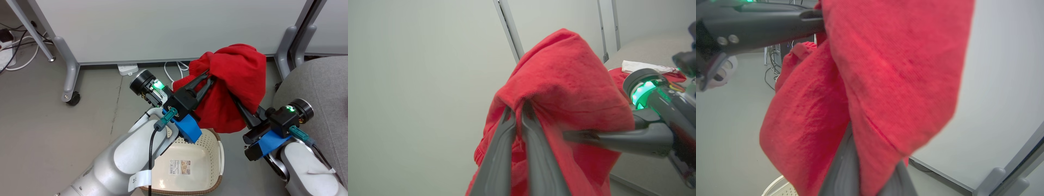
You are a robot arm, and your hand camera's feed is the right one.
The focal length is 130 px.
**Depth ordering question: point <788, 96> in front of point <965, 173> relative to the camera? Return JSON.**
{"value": true}

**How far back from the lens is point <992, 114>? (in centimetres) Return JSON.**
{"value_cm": 45.9}

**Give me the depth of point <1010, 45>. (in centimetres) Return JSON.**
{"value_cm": 38.3}

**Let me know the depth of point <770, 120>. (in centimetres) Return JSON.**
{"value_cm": 8.9}

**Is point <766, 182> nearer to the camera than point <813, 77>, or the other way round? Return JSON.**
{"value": "point <813, 77>"}

